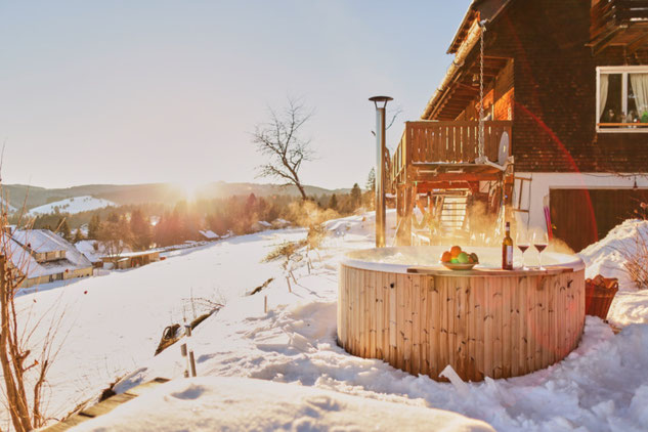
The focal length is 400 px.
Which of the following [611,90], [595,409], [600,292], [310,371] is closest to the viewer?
[595,409]

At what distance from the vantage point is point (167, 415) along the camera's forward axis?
5.27 feet

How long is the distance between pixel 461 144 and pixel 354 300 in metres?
6.19

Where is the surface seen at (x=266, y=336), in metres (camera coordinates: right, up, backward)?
(-0.85, -1.79, -5.93)

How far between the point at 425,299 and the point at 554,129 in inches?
316

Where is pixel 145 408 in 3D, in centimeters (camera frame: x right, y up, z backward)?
(-73, -79, -164)

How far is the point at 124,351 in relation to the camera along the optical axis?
38.9ft

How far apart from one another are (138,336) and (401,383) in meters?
11.9

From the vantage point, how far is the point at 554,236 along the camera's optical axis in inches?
411

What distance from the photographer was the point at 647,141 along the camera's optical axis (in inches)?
392

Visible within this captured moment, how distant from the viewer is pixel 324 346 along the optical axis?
5.51 m

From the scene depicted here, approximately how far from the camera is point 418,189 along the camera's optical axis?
44.8 ft

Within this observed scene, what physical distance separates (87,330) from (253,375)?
13.7 metres

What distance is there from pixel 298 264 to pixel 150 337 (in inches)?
245

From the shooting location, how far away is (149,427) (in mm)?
1521

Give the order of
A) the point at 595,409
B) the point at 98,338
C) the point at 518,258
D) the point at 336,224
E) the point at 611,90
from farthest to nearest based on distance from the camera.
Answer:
the point at 336,224
the point at 98,338
the point at 611,90
the point at 518,258
the point at 595,409

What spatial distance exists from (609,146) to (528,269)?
7.91 metres

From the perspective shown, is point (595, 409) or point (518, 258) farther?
point (518, 258)

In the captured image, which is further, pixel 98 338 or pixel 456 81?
pixel 98 338

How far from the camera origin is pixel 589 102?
10133 millimetres

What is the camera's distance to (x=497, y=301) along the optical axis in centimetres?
430

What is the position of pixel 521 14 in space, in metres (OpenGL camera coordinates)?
(5.03, 5.12, -10.18)

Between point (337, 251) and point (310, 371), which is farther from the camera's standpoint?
point (337, 251)
